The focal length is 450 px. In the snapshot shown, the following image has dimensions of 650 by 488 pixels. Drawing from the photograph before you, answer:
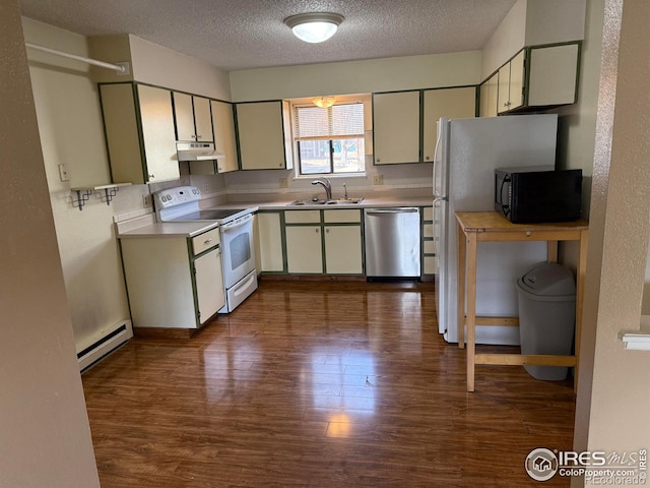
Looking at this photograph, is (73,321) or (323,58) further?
(323,58)

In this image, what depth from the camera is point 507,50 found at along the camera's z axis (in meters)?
3.30

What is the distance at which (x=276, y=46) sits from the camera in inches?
156

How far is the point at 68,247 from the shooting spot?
3.06 meters

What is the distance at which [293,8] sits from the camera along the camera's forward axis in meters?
2.93

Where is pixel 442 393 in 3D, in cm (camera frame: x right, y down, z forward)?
(69, 88, 263)

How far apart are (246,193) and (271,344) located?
2601 mm

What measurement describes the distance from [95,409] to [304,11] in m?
2.85

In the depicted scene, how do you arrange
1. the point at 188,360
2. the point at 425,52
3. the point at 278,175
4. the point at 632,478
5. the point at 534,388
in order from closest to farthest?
the point at 632,478 < the point at 534,388 < the point at 188,360 < the point at 425,52 < the point at 278,175

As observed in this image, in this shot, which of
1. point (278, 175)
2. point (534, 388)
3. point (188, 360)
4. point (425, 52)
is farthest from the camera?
point (278, 175)

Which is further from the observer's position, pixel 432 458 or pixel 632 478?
pixel 432 458

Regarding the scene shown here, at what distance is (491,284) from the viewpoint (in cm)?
313

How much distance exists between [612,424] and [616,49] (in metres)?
0.96

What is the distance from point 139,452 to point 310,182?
370 cm

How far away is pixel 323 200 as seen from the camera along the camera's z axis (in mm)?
5262

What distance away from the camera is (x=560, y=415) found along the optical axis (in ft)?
7.80

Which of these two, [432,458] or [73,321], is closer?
[432,458]

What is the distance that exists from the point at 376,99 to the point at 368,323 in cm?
245

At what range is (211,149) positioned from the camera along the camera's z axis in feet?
14.6

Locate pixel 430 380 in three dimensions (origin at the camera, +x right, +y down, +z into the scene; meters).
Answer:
(0.66, 0.85, 2.78)

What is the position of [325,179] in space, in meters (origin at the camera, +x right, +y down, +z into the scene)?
(0.01, -0.76, 5.27)

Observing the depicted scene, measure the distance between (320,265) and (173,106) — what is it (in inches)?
86.4

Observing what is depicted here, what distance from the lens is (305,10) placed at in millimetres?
2988
